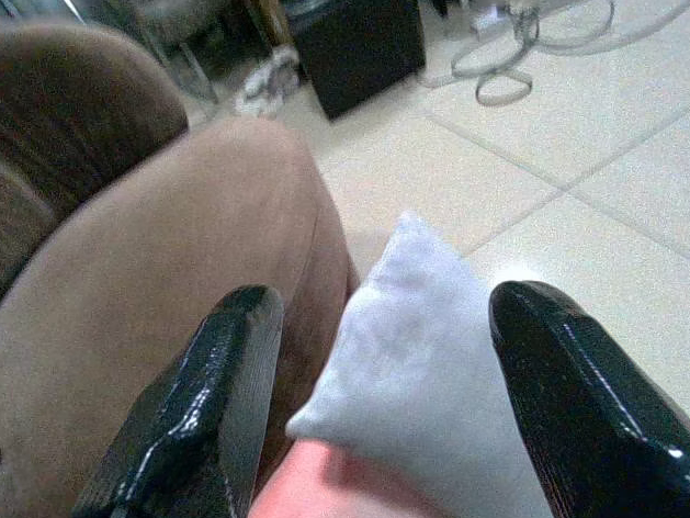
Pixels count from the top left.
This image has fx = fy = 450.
Which is further into the scene, the point located at (347, 493) or the point at (338, 416)? Tell me briefly. The point located at (347, 493) is the farther one.
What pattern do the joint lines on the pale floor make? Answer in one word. Grid
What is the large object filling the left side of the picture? It is a brown padded seat, like a sofa or armchair.
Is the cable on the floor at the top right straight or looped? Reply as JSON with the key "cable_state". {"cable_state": "looped"}
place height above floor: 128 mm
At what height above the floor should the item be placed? 128 mm
